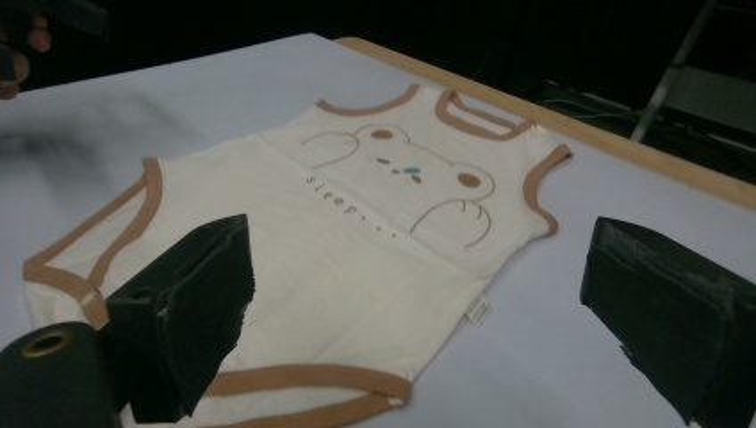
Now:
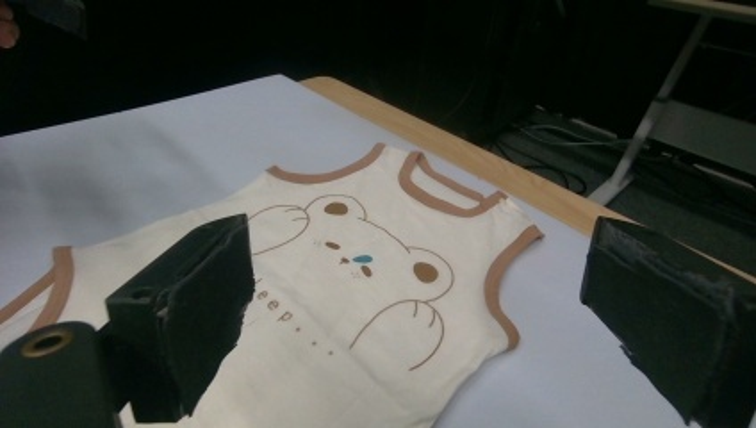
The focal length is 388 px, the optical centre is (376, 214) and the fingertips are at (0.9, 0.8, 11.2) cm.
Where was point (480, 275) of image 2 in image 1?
[518, 182]
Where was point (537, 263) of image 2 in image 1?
[569, 174]
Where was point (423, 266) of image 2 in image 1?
[466, 176]
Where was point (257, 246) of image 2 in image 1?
[316, 161]
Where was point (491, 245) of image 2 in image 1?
[525, 160]
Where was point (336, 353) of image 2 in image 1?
[398, 236]
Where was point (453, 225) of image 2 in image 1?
[490, 146]
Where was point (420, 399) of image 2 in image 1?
[477, 265]
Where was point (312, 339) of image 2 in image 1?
[377, 226]
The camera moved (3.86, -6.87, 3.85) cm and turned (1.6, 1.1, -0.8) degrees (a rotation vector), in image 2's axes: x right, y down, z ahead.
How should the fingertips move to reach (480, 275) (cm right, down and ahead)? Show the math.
Match in image 1: (518, 182)
Lens distortion: small
Corrected for the turn = (518, 182) rotated by (-1.6, -1.1, 0.8) degrees = (510, 195)
Shift in y = 195 - 275 = -80 px
Pixels from centre = 195 - 214 = -19 px
Depth = (focal length × move down - pixels from centre × move ahead) / shift = (388 × (-6.87) - (-19) × 3.85) / (-80) = (-2665.56 - (-73.15)) / (-80) = -2592.41 / (-80) = 32.4 cm
Right of the camera = (x - centre x) × depth / focal length = (480 - 376) × 32.4 / 388 = 8.7 cm
Down from the camera = (y - centre y) × depth / focal length = (275 - 214) × 32.4 / 388 = 5.1 cm
Offset = (right, down, depth) - fingertips = (8.7, 5.1, 32.4) - (0.9, 0.8, 11.2) = (7.8, 4.3, 21.2) cm
Would the fingertips close on that exact spot? no
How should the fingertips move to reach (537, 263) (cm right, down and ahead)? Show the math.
Match in image 1: (569, 174)
Lens distortion: small
Corrected for the turn = (569, 174) rotated by (-1.6, -1.1, 0.8) degrees = (560, 188)
Shift in y = 188 - 263 = -75 px
Pixels from centre = 188 - 214 = -26 px
Depth = (focal length × move down - pixels from centre × move ahead) / shift = (388 × (-6.87) - (-26) × 3.85) / (-75) = (-2665.56 - (-100.1)) / (-75) = -2565.46 / (-75) = 34.2 cm
Right of the camera = (x - centre x) × depth / focal length = (537 - 376) × 34.2 / 388 = 14.2 cm
Down from the camera = (y - centre y) × depth / focal length = (263 - 214) × 34.2 / 388 = 4.3 cm
Offset = (right, down, depth) - fingertips = (14.2, 4.3, 34.2) - (0.9, 0.8, 11.2) = (13.3, 3.5, 23.0) cm
Would the fingertips close on that exact spot? no
